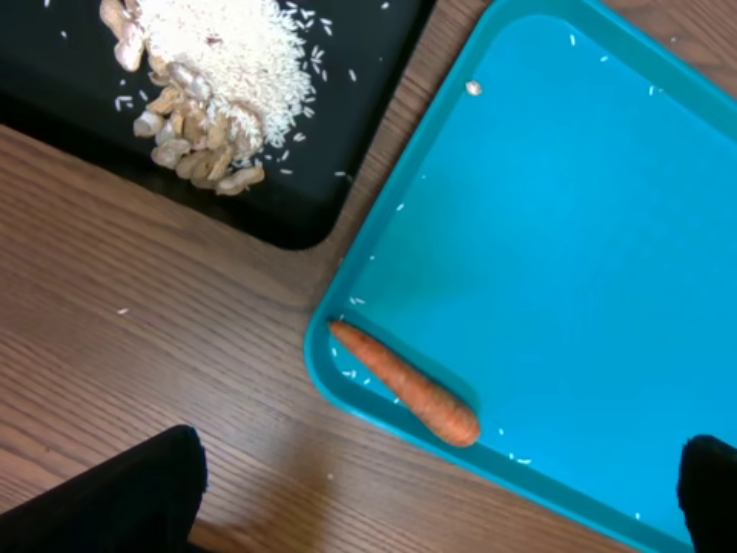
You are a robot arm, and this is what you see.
From the hand's current position, the teal tray @ x=628, y=271 is to the right.
The off-center distance of the black tray @ x=37, y=77 from the gripper centerline is 23.7 cm to the left.
Along the gripper's pointing direction, the black tray @ x=37, y=77 lies ahead of the fingertips by 23.9 cm.
In the wrist camera image, pointing straight at the black tray @ x=37, y=77 requires the gripper to move up.
The carrot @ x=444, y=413 sits 24.2 cm from the gripper's fingertips.
